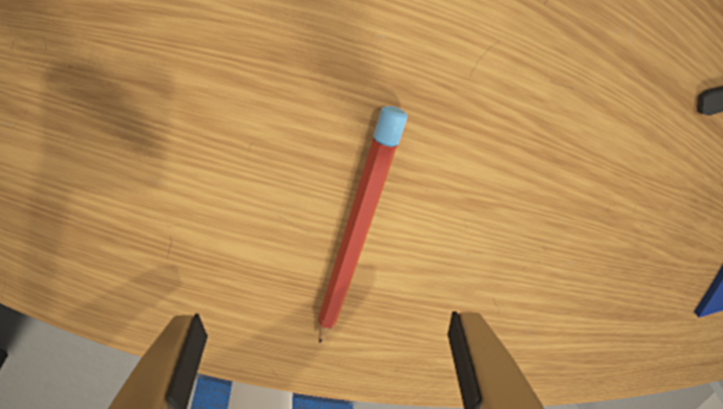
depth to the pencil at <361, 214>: 15 centimetres
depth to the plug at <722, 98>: 13 centimetres
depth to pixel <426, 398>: 24 centimetres
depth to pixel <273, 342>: 20 centimetres
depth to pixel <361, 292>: 18 centimetres
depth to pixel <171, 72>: 12 centimetres
